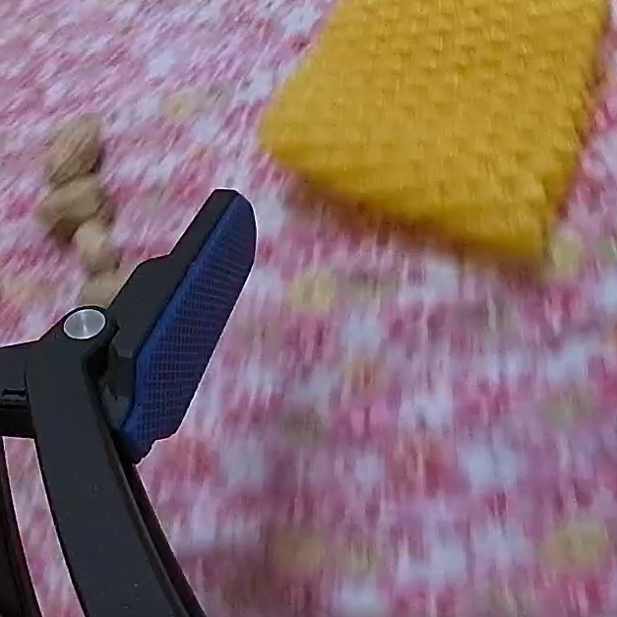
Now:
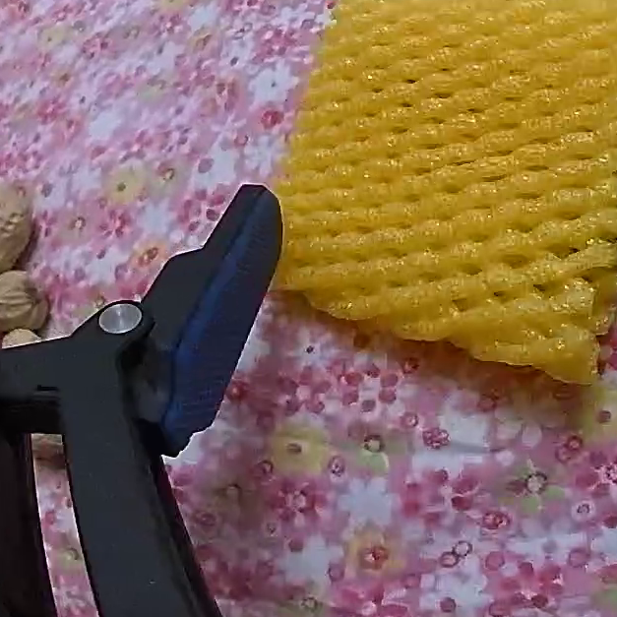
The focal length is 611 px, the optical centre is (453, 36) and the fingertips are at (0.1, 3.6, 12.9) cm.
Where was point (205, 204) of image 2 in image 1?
[244, 115]
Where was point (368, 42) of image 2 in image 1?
out of view
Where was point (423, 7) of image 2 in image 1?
out of view
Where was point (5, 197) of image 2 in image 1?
[77, 125]
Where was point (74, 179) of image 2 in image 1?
[137, 107]
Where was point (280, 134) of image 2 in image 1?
[307, 55]
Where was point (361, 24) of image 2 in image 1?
out of view
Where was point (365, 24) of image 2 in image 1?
out of view
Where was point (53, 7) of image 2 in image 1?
out of view
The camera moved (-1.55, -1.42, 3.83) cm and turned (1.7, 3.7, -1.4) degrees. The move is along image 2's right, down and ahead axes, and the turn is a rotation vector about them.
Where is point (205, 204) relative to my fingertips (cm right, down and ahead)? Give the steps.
Match in image 1: (244, 115)
Lens distortion: too large to triangulate
Depth by eye: about 13.8 cm
Right of the camera: about -6.1 cm
Down from the camera: about 4.1 cm
From the fingertips = (right, down, depth) - fingertips = (-6.1, 4.1, 13.8) - (0.1, 3.6, 12.9) = (-6.2, 0.5, 0.9) cm
Between the fingers? no
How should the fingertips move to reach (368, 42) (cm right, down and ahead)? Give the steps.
Match in image 1: out of view, so can't triangulate
Depth by eye: about 13.8 cm
Right of the camera = (x - centre x) * depth / focal length = (368 - 453) * 13.8 / 611 = -1.9 cm
Down from the camera = (y - centre y) * depth / focal length = (42 - 36) * 13.8 / 611 = 0.1 cm
From the fingertips = (right, down, depth) - fingertips = (-1.9, 0.1, 13.8) - (0.1, 3.6, 12.9) = (-2.0, -3.5, 0.9) cm
Between the fingers? no
